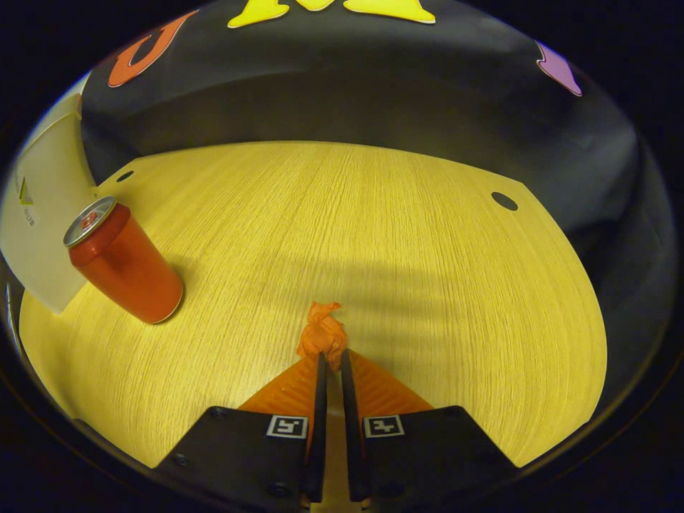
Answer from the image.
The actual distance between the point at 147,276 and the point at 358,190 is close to twenty-six centimetres.
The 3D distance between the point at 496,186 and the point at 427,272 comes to thirty-three centimetres.
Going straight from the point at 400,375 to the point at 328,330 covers seven centimetres.
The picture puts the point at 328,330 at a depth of fifteen centimetres.
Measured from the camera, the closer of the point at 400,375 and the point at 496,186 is the point at 400,375.
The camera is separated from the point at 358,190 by twenty-nine centimetres.
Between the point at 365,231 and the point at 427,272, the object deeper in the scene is the point at 365,231.
